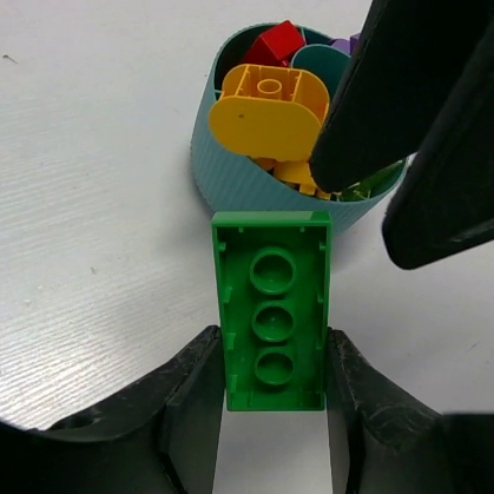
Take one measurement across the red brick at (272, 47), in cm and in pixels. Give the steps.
Physical size ≈ 2.4 cm
Edge pixels: (258, 37), (289, 61)
Size in the image = sqrt((289 - 258)^2 + (61 - 37)^2) = 39 px
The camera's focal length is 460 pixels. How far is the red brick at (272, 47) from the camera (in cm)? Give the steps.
Depth = focal length * physical size / size in the image = 460 * 2.4 / 39 = 28.3 cm
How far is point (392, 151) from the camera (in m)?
0.139
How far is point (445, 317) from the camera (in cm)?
41.8
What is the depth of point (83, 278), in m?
0.305
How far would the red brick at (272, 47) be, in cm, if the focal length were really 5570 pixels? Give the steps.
Depth = focal length * physical size / size in the image = 5570 * 2.4 / 39 = 342.8 cm
